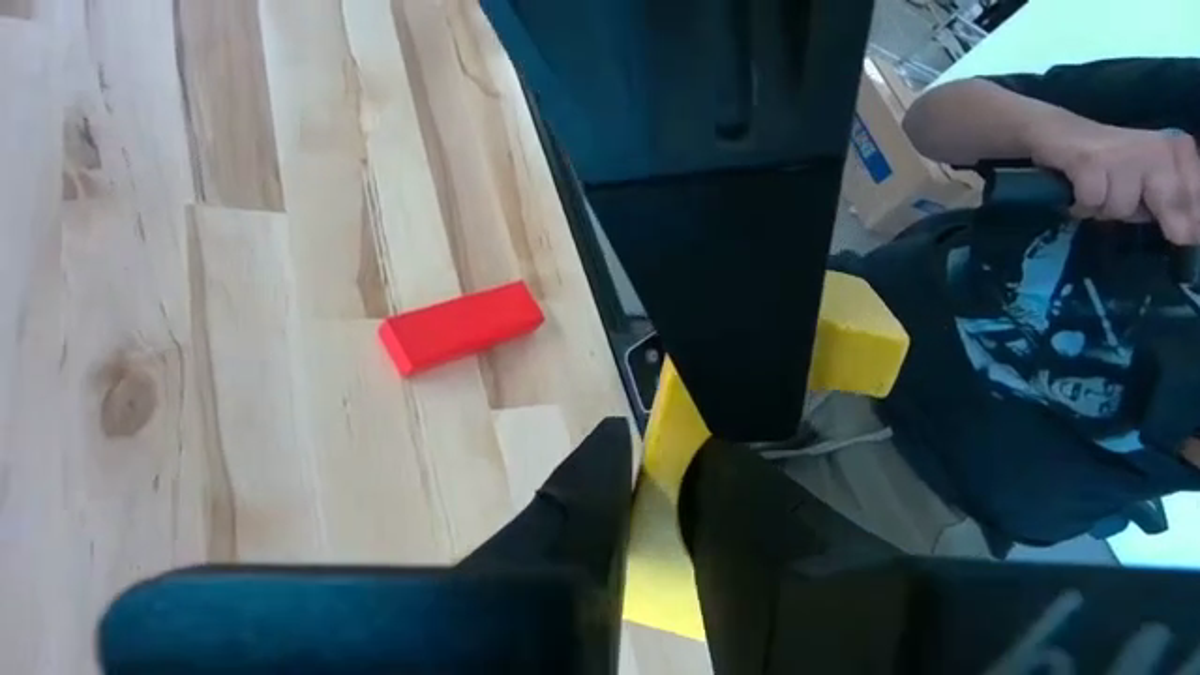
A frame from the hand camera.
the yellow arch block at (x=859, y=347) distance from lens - 8.6 cm
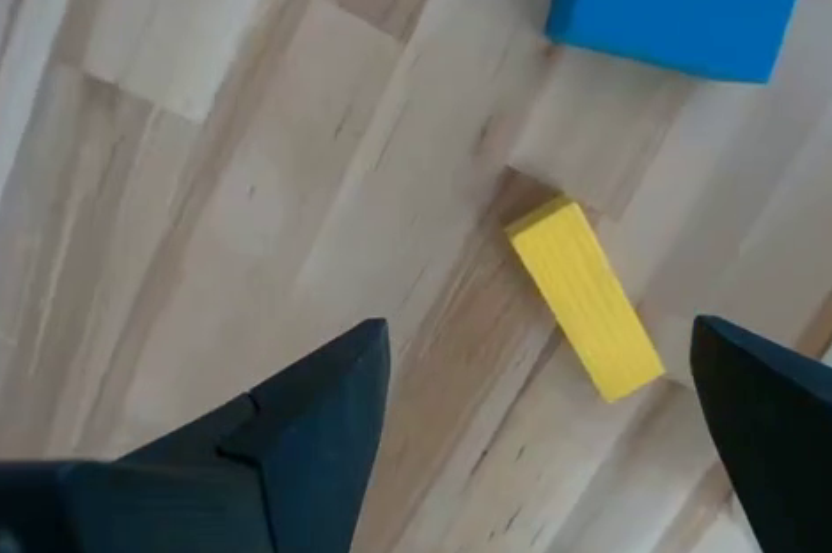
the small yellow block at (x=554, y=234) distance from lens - 17.9 cm
